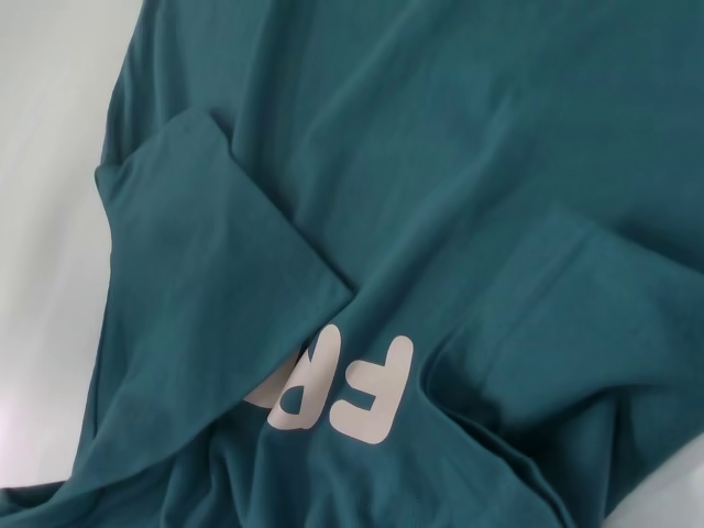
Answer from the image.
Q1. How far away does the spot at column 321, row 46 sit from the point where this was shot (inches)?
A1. approx. 14.2 inches

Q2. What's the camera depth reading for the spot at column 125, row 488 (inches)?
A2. approx. 13.3 inches

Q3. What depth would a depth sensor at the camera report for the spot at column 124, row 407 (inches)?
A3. approx. 13.7 inches

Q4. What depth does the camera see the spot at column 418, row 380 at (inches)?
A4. approx. 10.6 inches

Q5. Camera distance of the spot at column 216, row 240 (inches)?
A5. approx. 13.2 inches

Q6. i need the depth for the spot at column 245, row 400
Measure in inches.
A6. approx. 12.3 inches

